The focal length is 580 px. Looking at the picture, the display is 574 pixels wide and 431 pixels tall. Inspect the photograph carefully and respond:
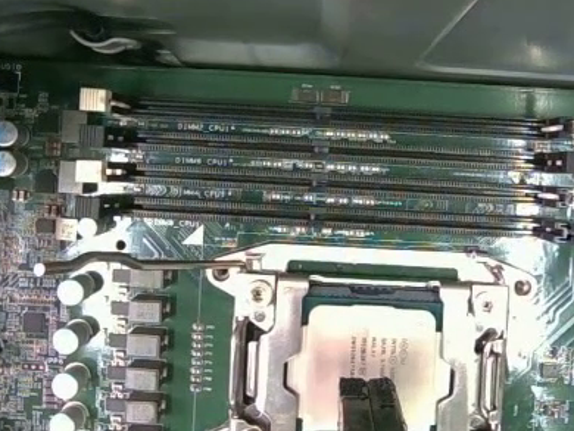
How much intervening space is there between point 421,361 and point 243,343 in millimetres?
54

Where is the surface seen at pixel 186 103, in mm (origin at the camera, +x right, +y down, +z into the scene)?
(-31, -35, 180)

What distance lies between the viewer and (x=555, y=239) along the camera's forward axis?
0.542ft

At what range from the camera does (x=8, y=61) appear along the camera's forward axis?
184 millimetres

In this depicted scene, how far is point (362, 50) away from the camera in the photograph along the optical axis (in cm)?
15.2

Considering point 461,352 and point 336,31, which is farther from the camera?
point 461,352

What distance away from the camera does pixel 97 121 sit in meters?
0.177

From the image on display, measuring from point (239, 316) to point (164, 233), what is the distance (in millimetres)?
35

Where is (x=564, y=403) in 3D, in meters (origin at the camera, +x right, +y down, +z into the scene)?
(0.088, 0.059, 0.182)

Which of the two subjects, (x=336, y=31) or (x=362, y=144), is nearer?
(x=336, y=31)

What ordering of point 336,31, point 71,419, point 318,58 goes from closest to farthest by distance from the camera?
point 336,31 < point 318,58 < point 71,419

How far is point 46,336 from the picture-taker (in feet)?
0.625

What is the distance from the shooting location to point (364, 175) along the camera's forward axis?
17.8cm

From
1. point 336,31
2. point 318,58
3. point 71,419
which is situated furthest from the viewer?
point 71,419

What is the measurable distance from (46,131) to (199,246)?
0.060m

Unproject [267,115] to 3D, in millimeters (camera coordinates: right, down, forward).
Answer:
(-6, -31, 179)

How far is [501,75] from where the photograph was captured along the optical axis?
16.6 centimetres

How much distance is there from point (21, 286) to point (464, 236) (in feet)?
0.457

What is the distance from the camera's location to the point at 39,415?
0.193m

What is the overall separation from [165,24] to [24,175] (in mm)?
74

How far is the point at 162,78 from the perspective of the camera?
0.181m

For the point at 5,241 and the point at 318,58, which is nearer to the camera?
the point at 318,58

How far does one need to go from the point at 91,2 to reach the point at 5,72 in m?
0.066
